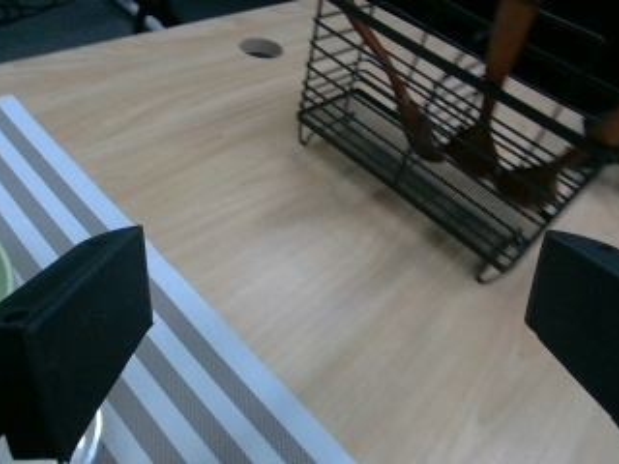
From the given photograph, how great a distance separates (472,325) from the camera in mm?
279

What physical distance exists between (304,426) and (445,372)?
9.3 cm

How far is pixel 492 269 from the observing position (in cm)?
31.7

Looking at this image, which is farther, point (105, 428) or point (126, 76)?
point (126, 76)

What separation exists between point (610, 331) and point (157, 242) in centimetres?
25.5

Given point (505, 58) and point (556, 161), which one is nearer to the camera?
point (505, 58)

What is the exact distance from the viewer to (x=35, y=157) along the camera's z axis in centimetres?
30.7

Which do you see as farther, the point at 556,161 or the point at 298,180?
the point at 298,180

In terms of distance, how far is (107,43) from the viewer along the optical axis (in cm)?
43.0

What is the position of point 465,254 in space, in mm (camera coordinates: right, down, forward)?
(118, 17, 322)

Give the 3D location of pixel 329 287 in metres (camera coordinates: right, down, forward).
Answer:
(0.013, 0.037, 0.279)

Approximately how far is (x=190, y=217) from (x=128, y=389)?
12.4cm

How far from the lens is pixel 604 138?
0.759 feet

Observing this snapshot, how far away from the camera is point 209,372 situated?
0.742 feet

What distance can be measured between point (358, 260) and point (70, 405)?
0.801 ft

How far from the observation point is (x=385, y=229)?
0.324 metres

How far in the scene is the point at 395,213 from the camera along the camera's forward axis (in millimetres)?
336

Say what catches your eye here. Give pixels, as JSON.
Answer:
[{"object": "basket floor", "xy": [453, 190]}]
